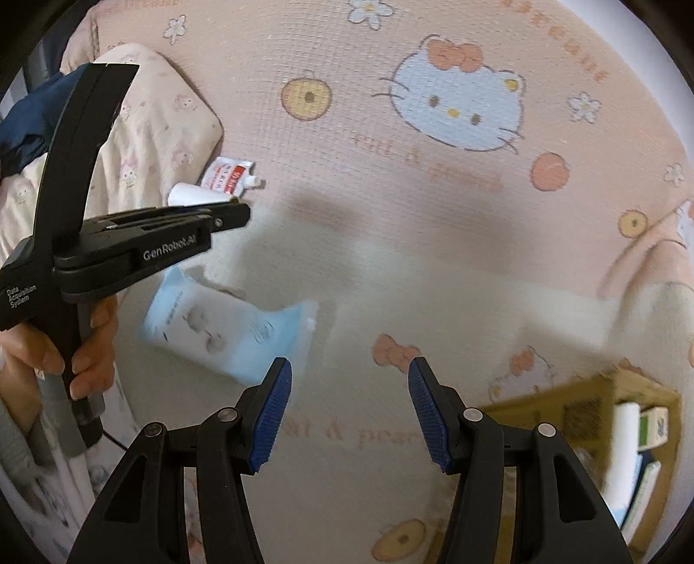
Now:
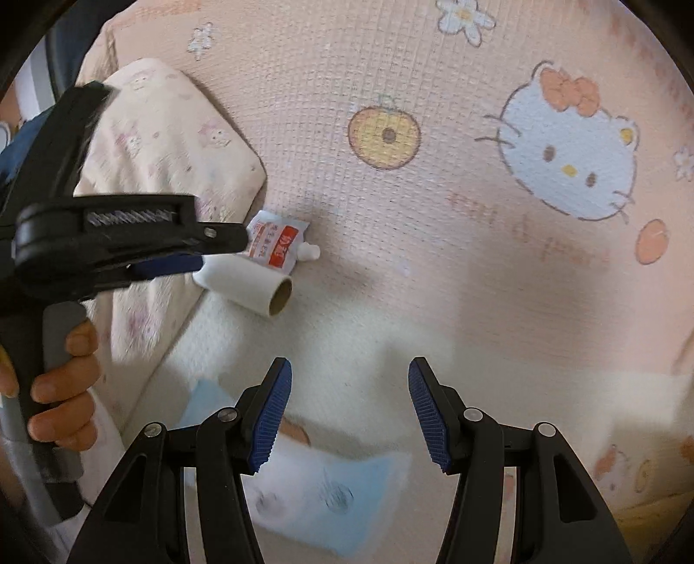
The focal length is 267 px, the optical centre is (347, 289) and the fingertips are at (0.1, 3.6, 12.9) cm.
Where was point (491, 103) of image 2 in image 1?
[385, 69]
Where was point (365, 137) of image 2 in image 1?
[293, 99]
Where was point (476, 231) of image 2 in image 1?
[375, 160]
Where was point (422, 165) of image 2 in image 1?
[332, 116]
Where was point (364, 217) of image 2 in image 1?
[292, 155]
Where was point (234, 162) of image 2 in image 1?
[200, 122]
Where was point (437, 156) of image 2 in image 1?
[343, 109]
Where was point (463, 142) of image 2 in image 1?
[363, 98]
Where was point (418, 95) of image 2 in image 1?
[330, 68]
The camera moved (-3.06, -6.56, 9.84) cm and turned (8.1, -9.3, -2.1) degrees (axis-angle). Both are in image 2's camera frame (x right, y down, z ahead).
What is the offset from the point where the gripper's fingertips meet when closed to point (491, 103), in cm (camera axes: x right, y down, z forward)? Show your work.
In image 1: (385, 69)
Lens distortion: too large to triangulate
Depth ≈ 17.4 cm
Right of the camera ≈ 13.3 cm
Down from the camera ≈ -17.2 cm
From the fingertips = (right, down, depth) − fingertips = (13.3, -17.2, 17.4) − (0.1, 3.6, 12.9) = (13.2, -20.8, 4.5) cm
Between the fingers? no
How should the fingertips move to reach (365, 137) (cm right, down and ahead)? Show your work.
In image 1: (293, 99)
Lens distortion: too large to triangulate
Depth ≈ 20.6 cm
Right of the camera ≈ 1.6 cm
Down from the camera ≈ -13.2 cm
From the fingertips = (right, down, depth) − fingertips = (1.6, -13.2, 20.6) − (0.1, 3.6, 12.9) = (1.5, -16.8, 7.7) cm
Between the fingers? no
